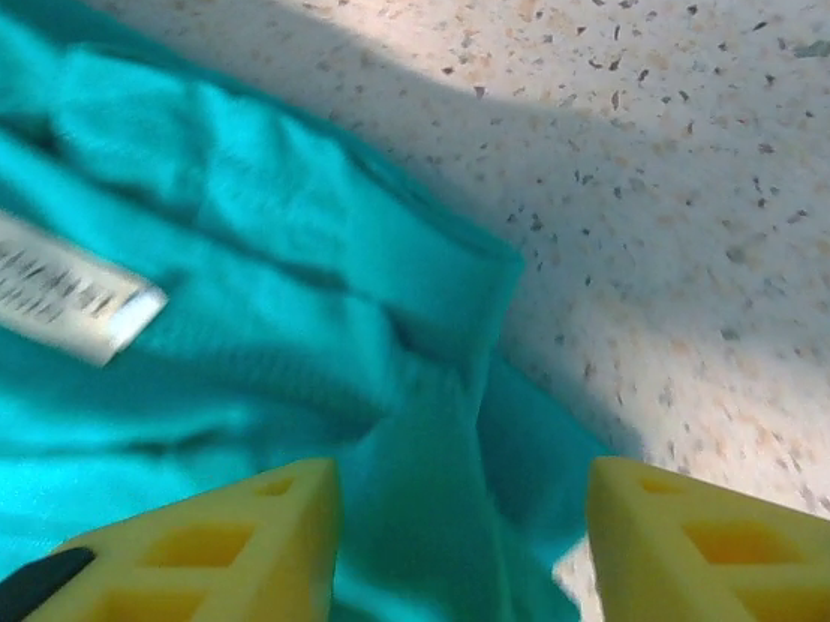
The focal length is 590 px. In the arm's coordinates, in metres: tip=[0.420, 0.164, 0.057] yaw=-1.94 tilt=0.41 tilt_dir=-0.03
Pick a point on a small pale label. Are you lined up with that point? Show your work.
Small pale label: at (41, 288)
Going straight down, the gripper lands at: (468, 470)
Gap right in the image: about -0.074 m
Gap up in the image: about 0.031 m
Image right, in the arm's axes = (cos(yaw), sin(yaw)) = (cos(-1.94), sin(-1.94)) = (-0.361, -0.933)
Image up, in the arm's axes = (-sin(yaw), cos(yaw)) = (0.933, -0.361)
Move = gap right * image right + gap up * image up = -0.074 * (-0.361, -0.933) + 0.031 * (0.933, -0.361) = (0.056, 0.058) m
Target = tip + move = (0.420, 0.164) + (0.056, 0.058) = (0.476, 0.222) m
Distance to move = sqrt(0.056^2 + 0.058^2) = 0.081 m
Lined up (within 0.02 m)? 0.081 >= 0.02, so no
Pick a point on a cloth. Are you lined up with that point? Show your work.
Cloth: at (330, 321)
Going straight down, the gripper lands at: (468, 470)
Gap right in the image: about -0.028 m
Gap up in the image: about 0.023 m
Image right, in the arm's axes = (cos(yaw), sin(yaw)) = (cos(-1.94), sin(-1.94)) = (-0.361, -0.933)
Image up, in the arm's axes = (-sin(yaw), cos(yaw)) = (0.933, -0.361)
Move = gap right * image right + gap up * image up = -0.028 * (-0.361, -0.933) + 0.023 * (0.933, -0.361) = (0.032, 0.018) m
Target = tip + move = (0.420, 0.164) + (0.032, 0.018) = (0.452, 0.182) m
Distance to move = sqrt(0.032^2 + 0.018^2) = 0.037 m
Lined up (within 0.02 m)? 0.037 >= 0.02, so no
